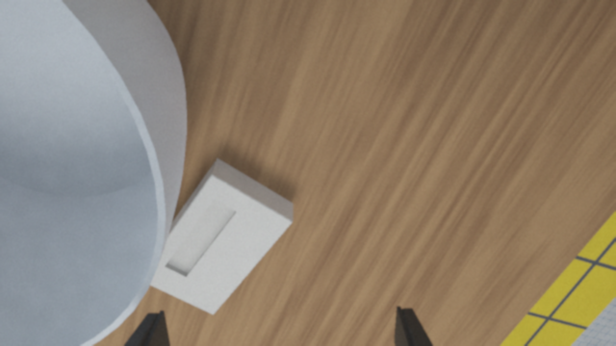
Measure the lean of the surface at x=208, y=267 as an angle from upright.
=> 90°
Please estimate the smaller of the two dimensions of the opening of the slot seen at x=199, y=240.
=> 13 mm
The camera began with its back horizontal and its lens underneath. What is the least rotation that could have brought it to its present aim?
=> 28°
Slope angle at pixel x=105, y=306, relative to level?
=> 86°
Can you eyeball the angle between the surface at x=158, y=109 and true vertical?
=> 4°
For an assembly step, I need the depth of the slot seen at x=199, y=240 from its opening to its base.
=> 3 mm
